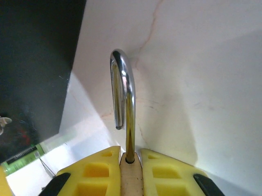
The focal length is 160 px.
[request] how far away is the point at 175,43 from the camera in this shot
In centimeters, please. Format: JSON
[reply] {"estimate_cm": 5.3}
[request] In terms of depth, which comes first from the camera: the padlock at 130,135 or the point at 15,185? Format: JSON
[reply] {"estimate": "padlock at 130,135"}
[request] How far is the point at 68,56 from me, looking through this camera, in centimeters? Format: JSON
[reply] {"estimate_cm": 10.2}
